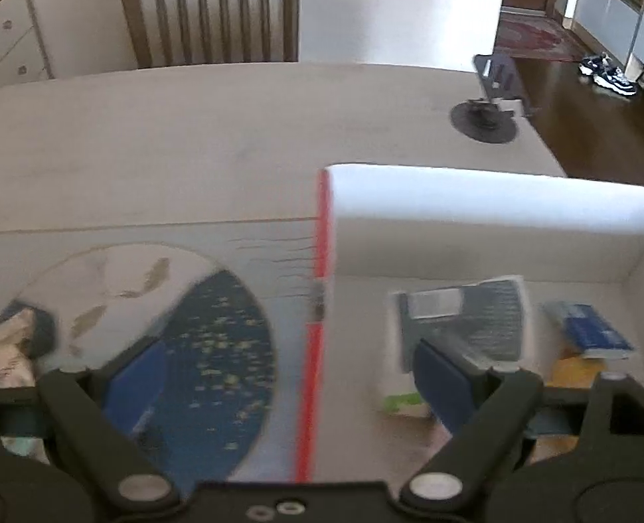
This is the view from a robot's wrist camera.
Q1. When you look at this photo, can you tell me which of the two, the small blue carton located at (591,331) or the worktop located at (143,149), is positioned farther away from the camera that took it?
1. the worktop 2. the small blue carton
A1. 1. the worktop

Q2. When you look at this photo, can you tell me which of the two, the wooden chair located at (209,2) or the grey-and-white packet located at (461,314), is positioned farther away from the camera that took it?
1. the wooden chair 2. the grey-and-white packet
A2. 1. the wooden chair

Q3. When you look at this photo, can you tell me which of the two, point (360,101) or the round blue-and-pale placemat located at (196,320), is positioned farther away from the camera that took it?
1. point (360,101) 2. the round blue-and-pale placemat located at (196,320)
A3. 1. point (360,101)

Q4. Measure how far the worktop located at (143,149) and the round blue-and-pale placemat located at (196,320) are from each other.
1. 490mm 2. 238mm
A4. 2. 238mm

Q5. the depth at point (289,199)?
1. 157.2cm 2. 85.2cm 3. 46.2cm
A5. 3. 46.2cm

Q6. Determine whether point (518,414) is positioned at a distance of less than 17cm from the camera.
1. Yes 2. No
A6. 1. Yes

